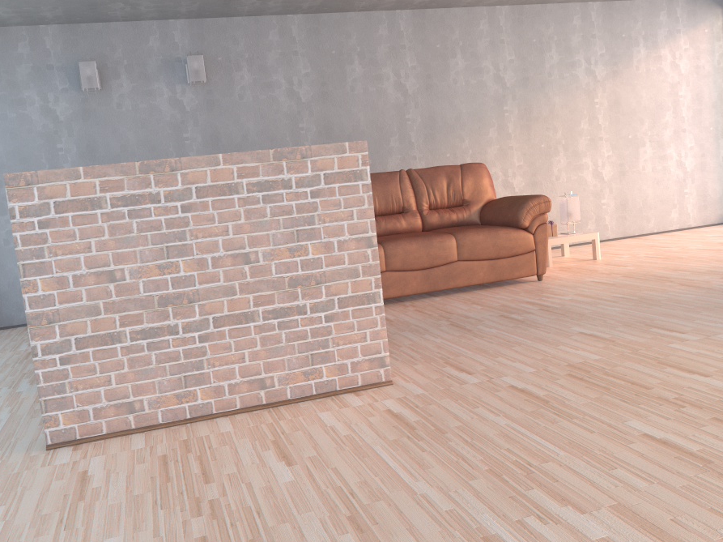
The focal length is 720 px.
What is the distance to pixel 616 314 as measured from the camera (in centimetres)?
406

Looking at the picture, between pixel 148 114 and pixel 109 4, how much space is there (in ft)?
3.22

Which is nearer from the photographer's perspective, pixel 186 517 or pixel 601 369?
pixel 186 517

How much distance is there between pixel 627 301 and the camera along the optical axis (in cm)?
439

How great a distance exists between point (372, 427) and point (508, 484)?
2.29 ft

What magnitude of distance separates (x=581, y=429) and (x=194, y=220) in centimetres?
162

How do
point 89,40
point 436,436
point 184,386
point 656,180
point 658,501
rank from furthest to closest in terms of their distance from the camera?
point 656,180, point 89,40, point 184,386, point 436,436, point 658,501

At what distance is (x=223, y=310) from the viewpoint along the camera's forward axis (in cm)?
289

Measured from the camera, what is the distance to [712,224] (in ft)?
26.5

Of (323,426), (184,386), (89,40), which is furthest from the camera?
(89,40)

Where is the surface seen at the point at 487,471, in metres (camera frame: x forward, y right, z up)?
(2.12, 0.37, -0.59)

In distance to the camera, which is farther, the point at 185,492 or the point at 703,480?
the point at 185,492

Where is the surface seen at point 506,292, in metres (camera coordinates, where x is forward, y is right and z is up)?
(5.19, 1.04, -0.15)

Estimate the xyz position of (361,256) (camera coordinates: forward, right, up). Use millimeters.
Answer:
(3048, 0, 62)

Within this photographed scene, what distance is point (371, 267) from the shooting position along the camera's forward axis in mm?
3064

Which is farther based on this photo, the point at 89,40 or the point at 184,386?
the point at 89,40

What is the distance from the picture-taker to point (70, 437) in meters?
2.76

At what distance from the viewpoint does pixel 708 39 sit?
25.7ft

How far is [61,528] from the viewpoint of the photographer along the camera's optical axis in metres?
2.03

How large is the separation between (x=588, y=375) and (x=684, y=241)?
4.65 metres

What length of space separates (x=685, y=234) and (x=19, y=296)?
21.2 feet

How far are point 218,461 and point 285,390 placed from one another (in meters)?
0.61

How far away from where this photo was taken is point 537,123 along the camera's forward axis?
7.32 m
